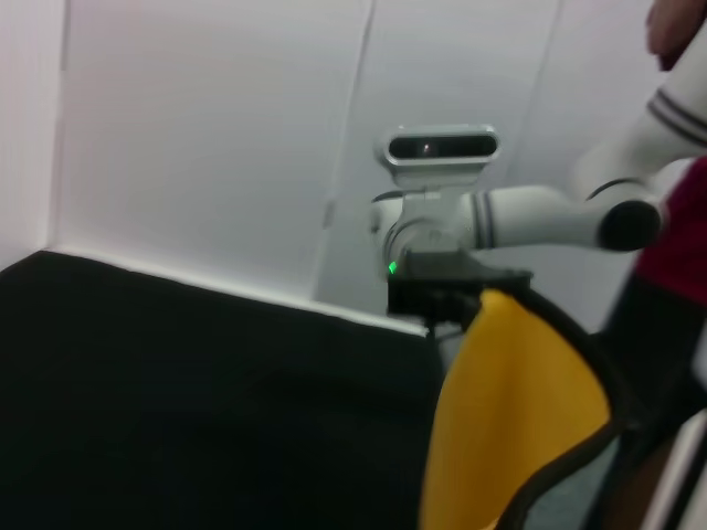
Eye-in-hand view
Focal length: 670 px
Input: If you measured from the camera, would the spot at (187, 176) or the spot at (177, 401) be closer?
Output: the spot at (177, 401)
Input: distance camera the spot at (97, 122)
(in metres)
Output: 0.902 m
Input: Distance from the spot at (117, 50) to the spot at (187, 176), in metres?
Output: 0.181 m
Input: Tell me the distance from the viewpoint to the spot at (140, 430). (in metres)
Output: 0.645 m
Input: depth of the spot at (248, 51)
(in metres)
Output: 0.884 m
